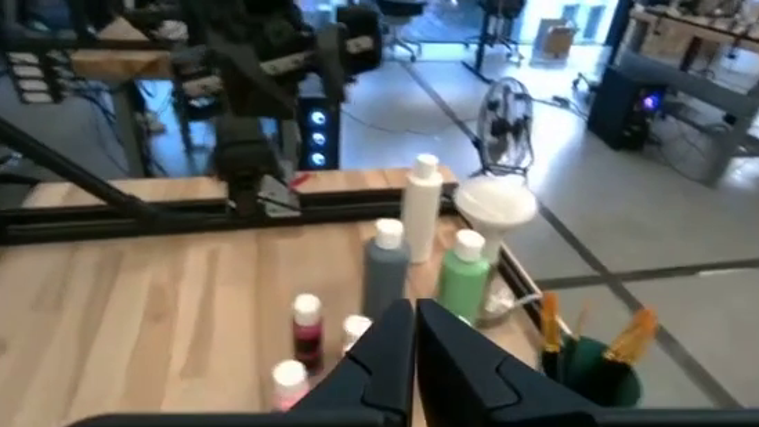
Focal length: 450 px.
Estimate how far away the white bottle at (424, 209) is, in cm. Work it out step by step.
Real span ≈ 4.8 cm
Edges: (403, 206), (437, 211)
Span in the image = √((437 - 403)² + (211 - 206)²) = 34 px
Distance = focal length × real span / span in the image = 450 × 4.8 / 34 = 63.5 cm
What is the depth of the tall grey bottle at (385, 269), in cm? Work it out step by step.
Real span ≈ 4.5 cm
Edges: (364, 268), (407, 270)
Span in the image = √((407 - 364)² + (270 - 268)²) = 43 px
Distance = focal length × real span / span in the image = 450 × 4.5 / 43 = 47.1 cm
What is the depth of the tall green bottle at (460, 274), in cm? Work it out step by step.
Real span ≈ 4.8 cm
Edges: (440, 270), (486, 280)
Span in the image = √((486 - 440)² + (280 - 270)²) = 47 px
Distance = focal length × real span / span in the image = 450 × 4.8 / 47 = 46.0 cm
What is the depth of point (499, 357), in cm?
7.4
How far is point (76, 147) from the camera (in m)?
2.47
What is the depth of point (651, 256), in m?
2.17
